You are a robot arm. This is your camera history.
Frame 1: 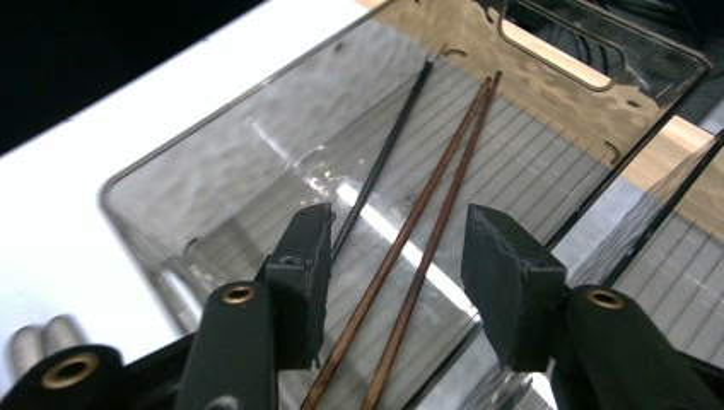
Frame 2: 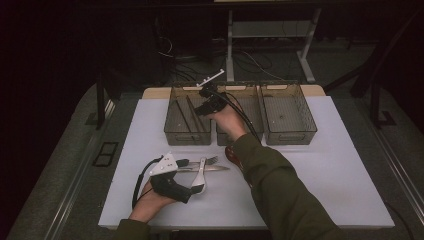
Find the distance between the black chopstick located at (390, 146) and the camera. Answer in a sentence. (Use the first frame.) It's roughly 25.4 centimetres from the lens.
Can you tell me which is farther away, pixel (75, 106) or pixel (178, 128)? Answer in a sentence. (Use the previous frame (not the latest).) I'd go with pixel (75, 106).
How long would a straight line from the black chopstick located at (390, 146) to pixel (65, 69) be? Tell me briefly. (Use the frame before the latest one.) About 29.2 centimetres, straight-line.
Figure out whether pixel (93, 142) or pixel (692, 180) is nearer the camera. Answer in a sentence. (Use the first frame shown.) Pixel (692, 180) is in front.
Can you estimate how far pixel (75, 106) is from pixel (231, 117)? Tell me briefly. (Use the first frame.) About 23.3 centimetres.
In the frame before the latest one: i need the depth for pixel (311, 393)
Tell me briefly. 18.9 centimetres from the camera.
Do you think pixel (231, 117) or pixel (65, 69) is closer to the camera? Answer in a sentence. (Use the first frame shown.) I'd say pixel (231, 117).
